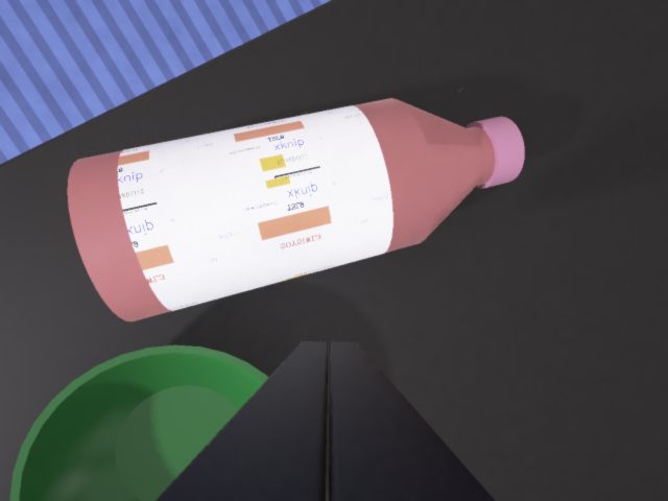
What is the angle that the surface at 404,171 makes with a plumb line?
~85 deg

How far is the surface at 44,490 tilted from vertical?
~32 deg

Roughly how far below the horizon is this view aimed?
~79 deg

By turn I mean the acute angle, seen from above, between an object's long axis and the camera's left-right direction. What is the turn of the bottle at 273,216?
~14 deg

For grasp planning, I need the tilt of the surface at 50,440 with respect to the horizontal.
~61 deg

